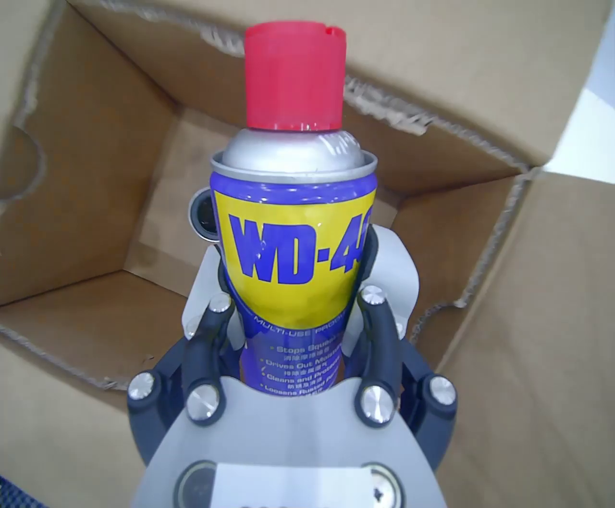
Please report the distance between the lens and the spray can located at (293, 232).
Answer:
0.068 m
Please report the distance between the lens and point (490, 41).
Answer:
0.096 m
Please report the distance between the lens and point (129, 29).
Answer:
0.136 m
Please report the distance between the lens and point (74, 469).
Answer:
0.135 m
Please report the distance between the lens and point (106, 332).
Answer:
0.183 m
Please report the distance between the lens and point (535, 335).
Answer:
0.101 m
